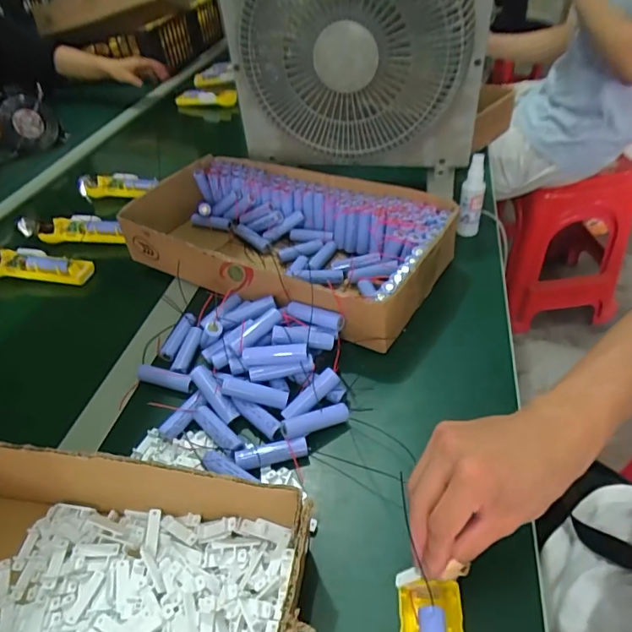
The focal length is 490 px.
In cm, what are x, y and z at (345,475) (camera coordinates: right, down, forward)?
(2.7, 14.1, 43.0)

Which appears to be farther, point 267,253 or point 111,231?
point 111,231

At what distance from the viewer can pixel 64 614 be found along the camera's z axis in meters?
0.356

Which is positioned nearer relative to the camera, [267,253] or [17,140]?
[267,253]

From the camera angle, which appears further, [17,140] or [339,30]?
[17,140]

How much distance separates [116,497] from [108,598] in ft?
0.241

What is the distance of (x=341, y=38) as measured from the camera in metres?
0.671

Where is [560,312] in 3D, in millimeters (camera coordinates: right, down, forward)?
(785, -12, 1558)

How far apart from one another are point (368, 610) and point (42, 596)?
9.62 inches

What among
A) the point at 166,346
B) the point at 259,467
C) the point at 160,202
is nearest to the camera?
the point at 259,467

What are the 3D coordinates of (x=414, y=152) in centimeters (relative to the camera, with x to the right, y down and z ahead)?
(15.6, -26.0, 77.0)

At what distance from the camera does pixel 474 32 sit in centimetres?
69.2

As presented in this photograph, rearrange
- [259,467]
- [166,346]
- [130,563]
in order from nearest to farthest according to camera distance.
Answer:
[130,563] < [259,467] < [166,346]

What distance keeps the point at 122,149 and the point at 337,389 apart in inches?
54.38

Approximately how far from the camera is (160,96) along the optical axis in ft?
4.140

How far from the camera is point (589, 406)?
342 millimetres

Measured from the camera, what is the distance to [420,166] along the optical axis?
81.0 centimetres

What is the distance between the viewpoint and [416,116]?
698mm

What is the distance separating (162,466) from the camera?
0.358 m

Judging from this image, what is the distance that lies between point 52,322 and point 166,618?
52.8cm

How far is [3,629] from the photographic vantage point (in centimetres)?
35.3

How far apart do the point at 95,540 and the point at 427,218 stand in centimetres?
49.1

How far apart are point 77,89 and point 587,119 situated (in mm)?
1404
